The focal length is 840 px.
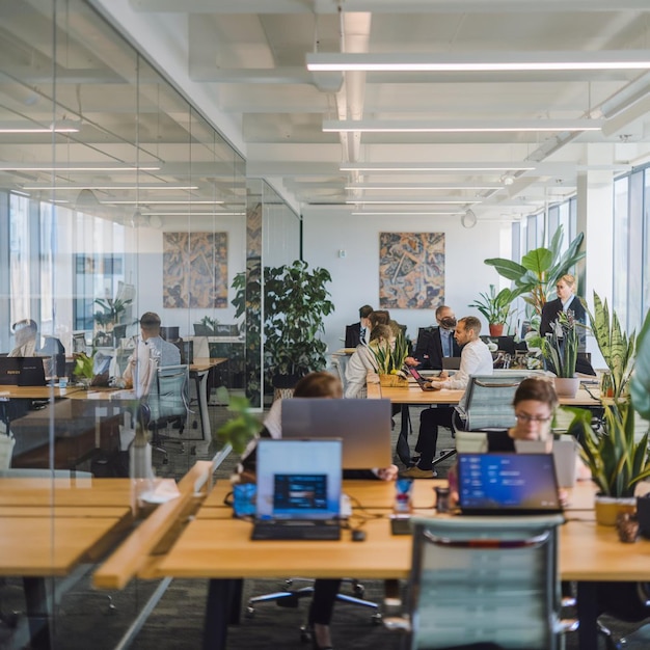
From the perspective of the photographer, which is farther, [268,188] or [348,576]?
[268,188]

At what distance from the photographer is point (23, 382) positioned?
14.4 ft

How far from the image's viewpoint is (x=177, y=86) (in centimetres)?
572

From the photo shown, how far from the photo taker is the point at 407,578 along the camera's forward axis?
102 inches

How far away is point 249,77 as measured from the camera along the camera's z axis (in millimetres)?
6602

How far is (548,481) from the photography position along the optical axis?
3.08 m

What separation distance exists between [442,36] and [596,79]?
1479 millimetres

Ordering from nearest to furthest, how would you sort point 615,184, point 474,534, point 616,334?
point 474,534 < point 616,334 < point 615,184

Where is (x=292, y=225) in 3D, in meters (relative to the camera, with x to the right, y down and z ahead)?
(-0.63, -1.90, 16.06)

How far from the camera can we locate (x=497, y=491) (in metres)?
3.11

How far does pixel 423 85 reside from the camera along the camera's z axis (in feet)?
28.5

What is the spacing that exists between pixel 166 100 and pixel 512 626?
13.4 feet

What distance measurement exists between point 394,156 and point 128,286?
29.2 feet

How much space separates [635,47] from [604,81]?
1.95 feet

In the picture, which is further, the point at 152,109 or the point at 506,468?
the point at 152,109

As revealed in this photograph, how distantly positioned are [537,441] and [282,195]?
10.9 meters

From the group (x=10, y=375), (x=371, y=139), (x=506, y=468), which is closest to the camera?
(x=506, y=468)

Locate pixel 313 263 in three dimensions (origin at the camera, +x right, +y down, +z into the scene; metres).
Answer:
(-0.26, -1.35, 18.30)

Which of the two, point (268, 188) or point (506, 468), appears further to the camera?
point (268, 188)

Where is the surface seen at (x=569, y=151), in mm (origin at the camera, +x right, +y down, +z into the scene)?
(3573, -2542, 12250)

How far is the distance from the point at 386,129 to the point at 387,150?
500cm

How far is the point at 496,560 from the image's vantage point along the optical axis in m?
2.45

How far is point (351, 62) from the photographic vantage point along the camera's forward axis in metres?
5.23
